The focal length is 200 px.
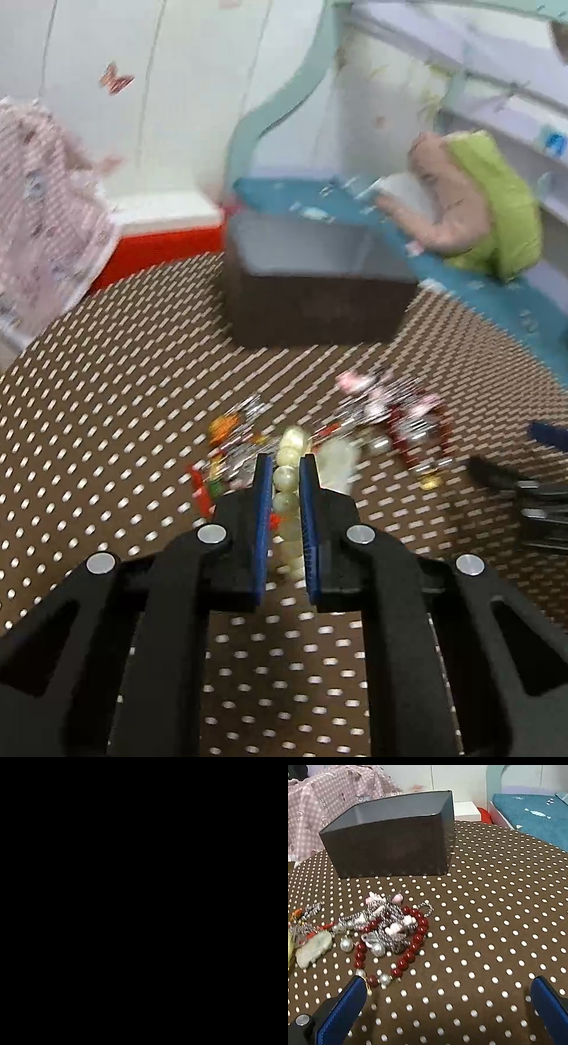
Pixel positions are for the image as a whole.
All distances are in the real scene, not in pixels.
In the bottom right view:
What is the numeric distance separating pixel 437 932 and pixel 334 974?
9.4 cm

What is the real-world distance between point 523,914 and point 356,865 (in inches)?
7.34

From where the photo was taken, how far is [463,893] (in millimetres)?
191

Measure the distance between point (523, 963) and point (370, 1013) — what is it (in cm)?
11.4

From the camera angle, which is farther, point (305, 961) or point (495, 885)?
point (495, 885)

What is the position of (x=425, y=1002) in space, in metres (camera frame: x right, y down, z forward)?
(-0.003, 0.064, 0.125)

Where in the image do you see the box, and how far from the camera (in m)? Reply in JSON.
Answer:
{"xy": [396, 844], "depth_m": 0.197}

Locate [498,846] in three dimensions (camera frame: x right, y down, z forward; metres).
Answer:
(0.088, -0.076, 0.243)

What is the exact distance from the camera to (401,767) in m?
1.165

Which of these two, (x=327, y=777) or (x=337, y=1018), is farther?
(x=327, y=777)

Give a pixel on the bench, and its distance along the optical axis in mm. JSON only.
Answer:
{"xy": [514, 936], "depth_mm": 147}

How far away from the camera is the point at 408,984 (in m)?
0.135

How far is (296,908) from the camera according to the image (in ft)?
0.742

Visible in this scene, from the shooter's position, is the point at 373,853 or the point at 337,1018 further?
the point at 373,853

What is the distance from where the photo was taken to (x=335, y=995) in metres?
0.136

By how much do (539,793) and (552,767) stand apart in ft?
0.821

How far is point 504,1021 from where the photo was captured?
104 mm

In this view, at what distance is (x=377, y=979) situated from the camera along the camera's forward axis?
0.138 metres

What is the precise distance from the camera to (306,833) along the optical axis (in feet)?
2.109
